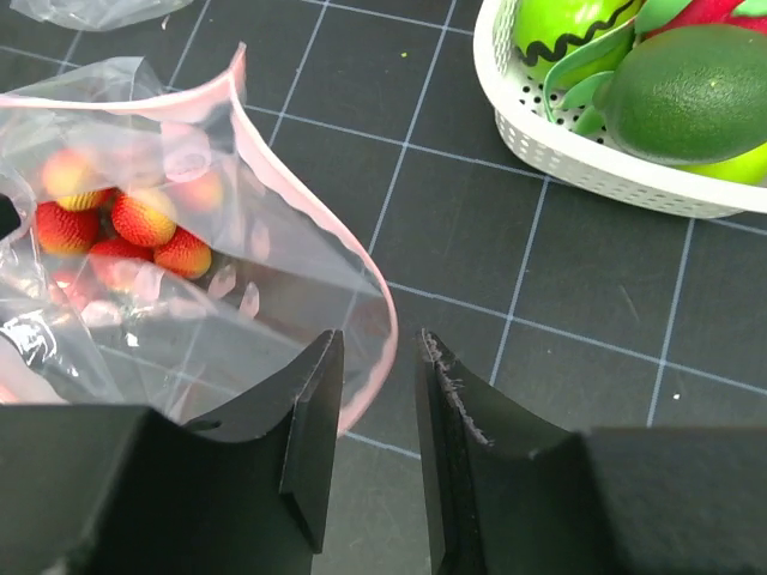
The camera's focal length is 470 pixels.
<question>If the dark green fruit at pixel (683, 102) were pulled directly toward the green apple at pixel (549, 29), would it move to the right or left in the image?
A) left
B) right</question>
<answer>A</answer>
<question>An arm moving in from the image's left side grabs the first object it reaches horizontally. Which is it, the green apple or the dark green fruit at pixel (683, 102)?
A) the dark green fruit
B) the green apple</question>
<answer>B</answer>
